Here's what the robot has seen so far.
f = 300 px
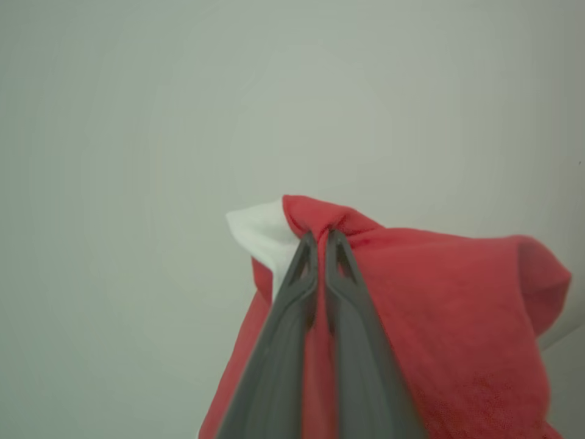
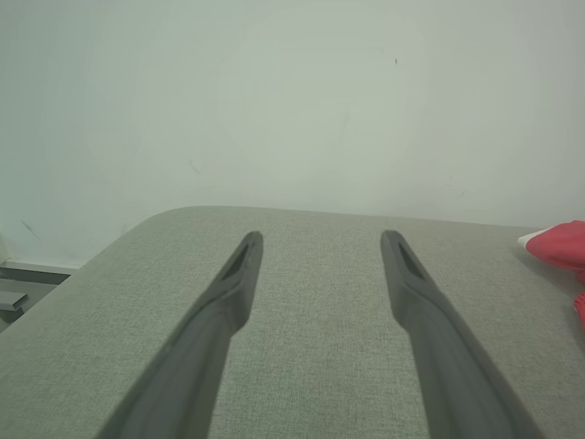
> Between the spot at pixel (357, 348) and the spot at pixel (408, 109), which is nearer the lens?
The spot at pixel (357, 348) is closest.
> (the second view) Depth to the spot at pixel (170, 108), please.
It's 62 centimetres away.
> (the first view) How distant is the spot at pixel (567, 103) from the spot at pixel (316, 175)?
About 59 centimetres.
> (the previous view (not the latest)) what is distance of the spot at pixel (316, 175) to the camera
Looks like 41 centimetres.
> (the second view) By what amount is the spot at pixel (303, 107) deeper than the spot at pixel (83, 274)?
The spot at pixel (303, 107) is farther by 22 centimetres.
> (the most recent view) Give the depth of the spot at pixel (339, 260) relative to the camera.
Maybe 35 centimetres.
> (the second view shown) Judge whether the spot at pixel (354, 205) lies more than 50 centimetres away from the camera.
Yes
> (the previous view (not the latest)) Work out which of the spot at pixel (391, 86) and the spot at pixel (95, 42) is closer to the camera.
Closer: the spot at pixel (95, 42)
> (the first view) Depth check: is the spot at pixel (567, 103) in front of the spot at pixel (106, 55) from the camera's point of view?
No
